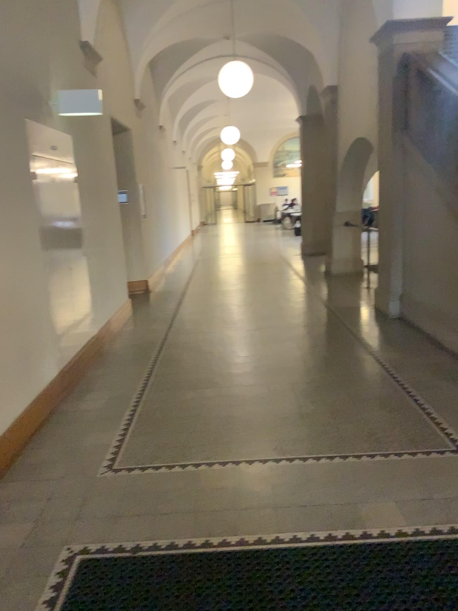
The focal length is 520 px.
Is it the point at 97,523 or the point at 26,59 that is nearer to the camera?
the point at 97,523

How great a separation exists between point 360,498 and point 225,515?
69 centimetres

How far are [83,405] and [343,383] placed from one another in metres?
2.06

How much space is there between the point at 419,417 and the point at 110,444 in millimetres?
2054

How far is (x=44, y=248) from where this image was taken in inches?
159

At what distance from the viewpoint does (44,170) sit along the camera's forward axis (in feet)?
13.5

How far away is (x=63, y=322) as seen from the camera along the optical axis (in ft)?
14.5

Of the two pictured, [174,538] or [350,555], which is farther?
[174,538]

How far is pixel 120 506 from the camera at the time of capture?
270 cm

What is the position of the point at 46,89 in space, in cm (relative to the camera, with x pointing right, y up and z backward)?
(-152, 181, -431)

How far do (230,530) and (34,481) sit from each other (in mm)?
1230

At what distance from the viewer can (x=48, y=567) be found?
7.50ft

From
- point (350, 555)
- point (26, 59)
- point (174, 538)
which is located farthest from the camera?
point (26, 59)

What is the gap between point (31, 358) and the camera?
367cm

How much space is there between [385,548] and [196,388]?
2.23 m

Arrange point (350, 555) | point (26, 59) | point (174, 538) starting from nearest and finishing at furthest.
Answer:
point (350, 555) < point (174, 538) < point (26, 59)

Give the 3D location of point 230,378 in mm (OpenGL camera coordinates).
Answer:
(14, -624, -4451)

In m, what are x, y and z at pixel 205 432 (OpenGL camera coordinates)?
(-0.15, -0.85, -3.49)

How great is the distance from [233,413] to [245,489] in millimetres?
998

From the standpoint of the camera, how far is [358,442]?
323 centimetres

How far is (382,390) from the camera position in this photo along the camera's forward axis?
4.00m

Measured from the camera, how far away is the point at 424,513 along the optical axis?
251cm
